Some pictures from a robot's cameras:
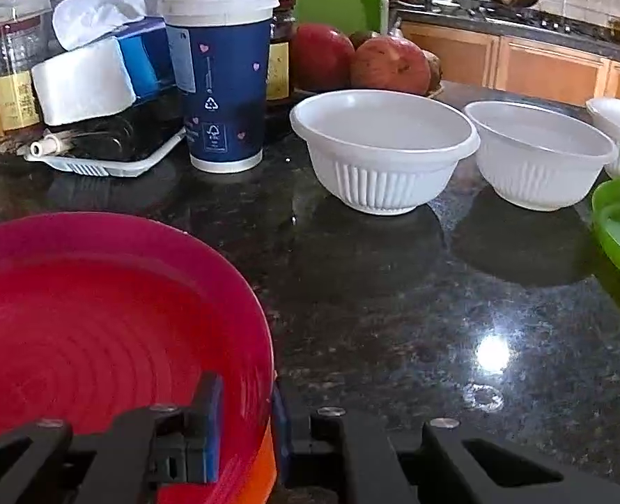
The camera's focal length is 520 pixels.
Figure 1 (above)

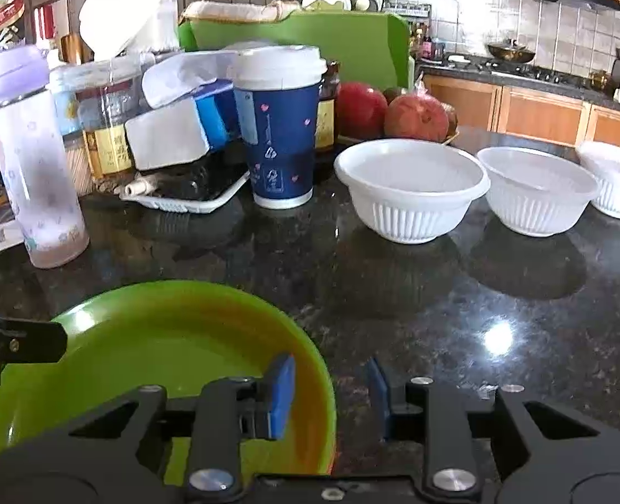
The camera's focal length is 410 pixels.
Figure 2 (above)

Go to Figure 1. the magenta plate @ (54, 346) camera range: 16.9 centimetres.
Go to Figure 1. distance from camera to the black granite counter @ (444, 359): 24.8 centimetres.
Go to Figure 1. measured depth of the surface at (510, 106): 41.5 centimetres.
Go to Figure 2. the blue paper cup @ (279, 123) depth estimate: 35.0 centimetres.
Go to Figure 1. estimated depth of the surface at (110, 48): 35.4 centimetres.
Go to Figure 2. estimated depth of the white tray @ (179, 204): 37.9 centimetres.
